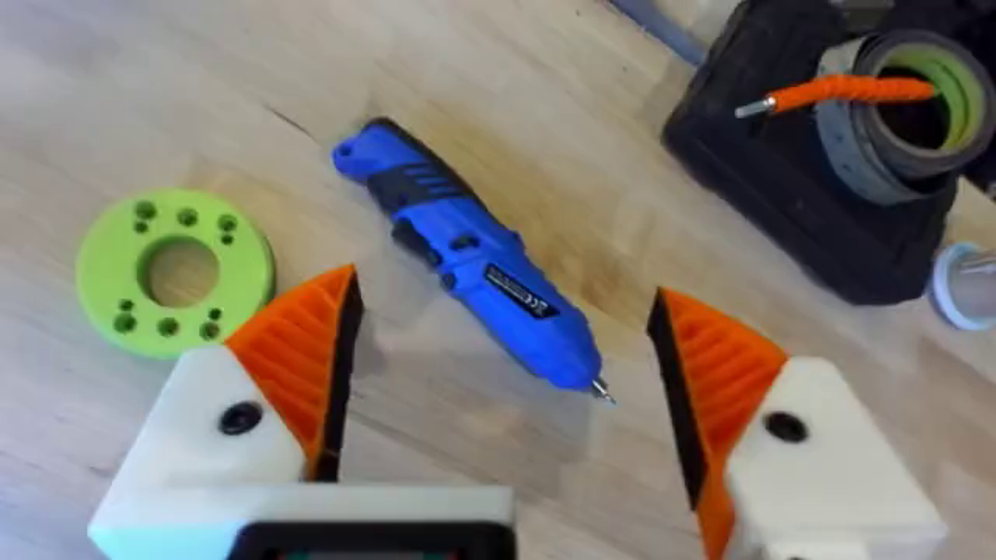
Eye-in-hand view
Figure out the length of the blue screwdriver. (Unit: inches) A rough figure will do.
It's about 9 inches long.
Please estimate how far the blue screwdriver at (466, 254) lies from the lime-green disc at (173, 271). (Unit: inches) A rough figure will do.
~6 inches
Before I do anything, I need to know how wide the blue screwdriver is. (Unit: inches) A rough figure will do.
My estimate is 2 inches.
